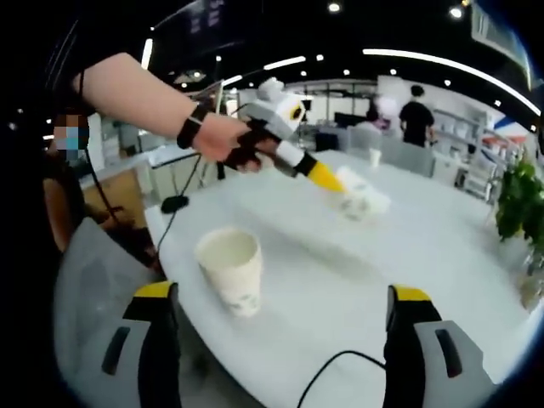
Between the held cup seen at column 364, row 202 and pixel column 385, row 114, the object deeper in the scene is pixel column 385, row 114.
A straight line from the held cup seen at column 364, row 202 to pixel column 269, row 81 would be 0.216 m long.
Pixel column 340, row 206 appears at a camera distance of 0.234 m.
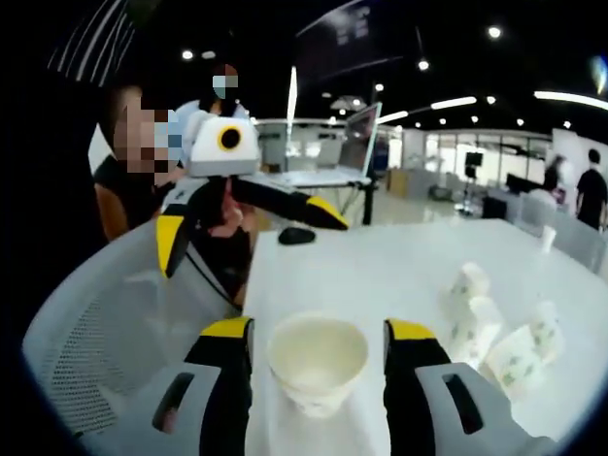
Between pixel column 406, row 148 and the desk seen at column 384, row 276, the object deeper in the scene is pixel column 406, row 148.
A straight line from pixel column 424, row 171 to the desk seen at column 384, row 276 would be 5.051 m long.
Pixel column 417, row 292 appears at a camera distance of 0.310 m.
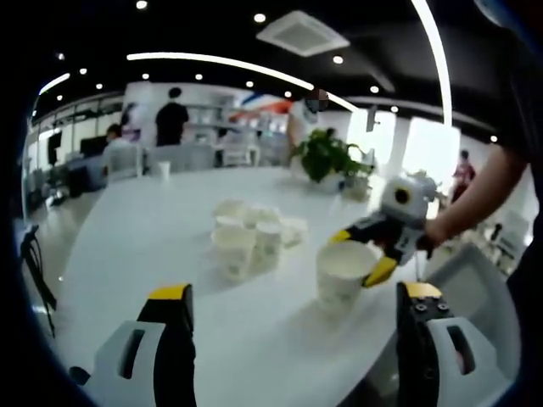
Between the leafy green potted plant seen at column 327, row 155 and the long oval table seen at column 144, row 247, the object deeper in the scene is the leafy green potted plant.
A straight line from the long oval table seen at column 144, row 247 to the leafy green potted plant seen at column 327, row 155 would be 0.754 m long.
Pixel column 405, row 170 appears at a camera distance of 4.423 m.
